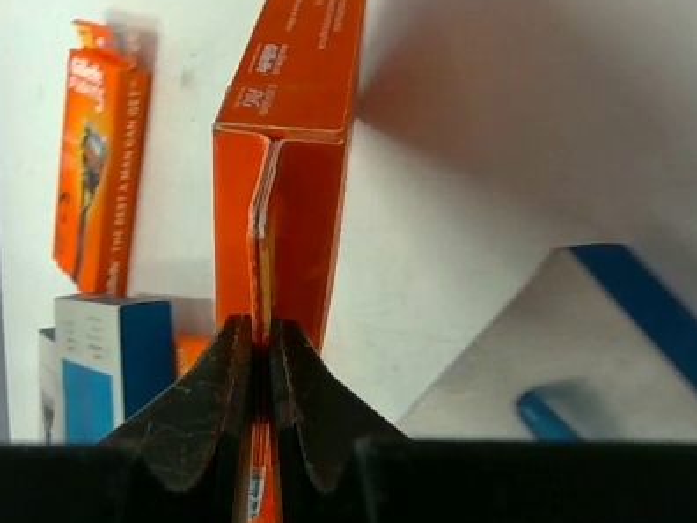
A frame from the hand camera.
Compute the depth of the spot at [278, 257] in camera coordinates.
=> 5.5 inches
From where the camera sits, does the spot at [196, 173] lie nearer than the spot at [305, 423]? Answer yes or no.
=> no
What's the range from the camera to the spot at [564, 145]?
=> 9.3 inches
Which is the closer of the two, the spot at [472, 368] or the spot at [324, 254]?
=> the spot at [324, 254]
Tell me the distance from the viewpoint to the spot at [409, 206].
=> 11.4 inches
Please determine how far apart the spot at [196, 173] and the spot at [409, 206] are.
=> 7.1 inches
